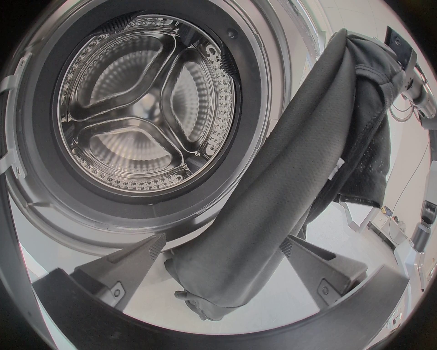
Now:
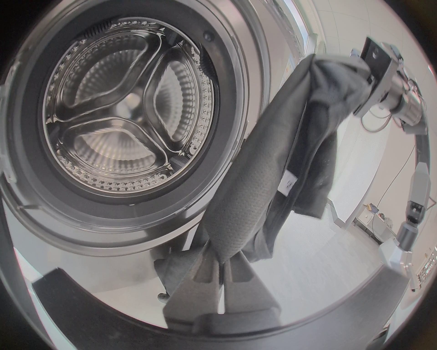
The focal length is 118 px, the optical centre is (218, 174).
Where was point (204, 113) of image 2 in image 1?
[220, 113]
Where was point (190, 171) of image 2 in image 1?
[210, 171]
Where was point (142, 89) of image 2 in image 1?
[158, 89]
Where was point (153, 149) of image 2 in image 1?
[169, 149]
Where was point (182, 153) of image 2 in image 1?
[198, 153]
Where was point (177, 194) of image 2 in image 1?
[197, 195]
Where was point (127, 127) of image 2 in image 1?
[144, 127]
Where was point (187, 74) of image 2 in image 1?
[203, 75]
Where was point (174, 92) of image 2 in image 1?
[189, 93]
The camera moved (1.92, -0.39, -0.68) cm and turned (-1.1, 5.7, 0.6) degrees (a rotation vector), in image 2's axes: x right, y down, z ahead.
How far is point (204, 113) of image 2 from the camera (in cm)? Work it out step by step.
In image 1: (220, 113)
Lens distortion: too large to triangulate
Depth ≈ 41.6 cm
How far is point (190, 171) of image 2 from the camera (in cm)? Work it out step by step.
In image 1: (210, 171)
Lens distortion: small
With the camera's turn undone = (210, 171) rotated by (1.1, -5.7, -0.6) degrees = (198, 169)
Disparity in x = 198 - 190 = 8 px, too small to triangulate
Depth ≈ 25.9 cm
